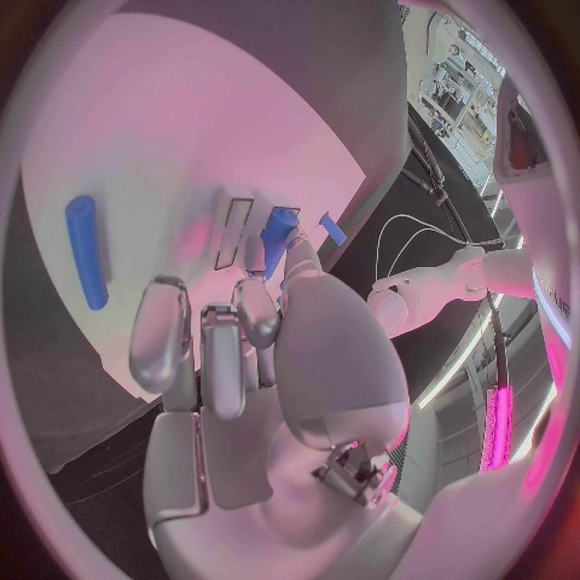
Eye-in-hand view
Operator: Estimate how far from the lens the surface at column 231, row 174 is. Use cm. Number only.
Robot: 9.2
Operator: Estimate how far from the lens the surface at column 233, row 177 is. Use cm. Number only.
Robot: 9.4
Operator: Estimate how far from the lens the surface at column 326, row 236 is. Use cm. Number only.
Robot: 33.3
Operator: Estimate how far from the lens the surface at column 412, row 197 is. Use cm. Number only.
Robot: 50.9
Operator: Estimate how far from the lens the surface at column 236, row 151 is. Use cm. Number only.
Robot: 8.3
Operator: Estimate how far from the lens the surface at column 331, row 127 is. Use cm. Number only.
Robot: 11.9
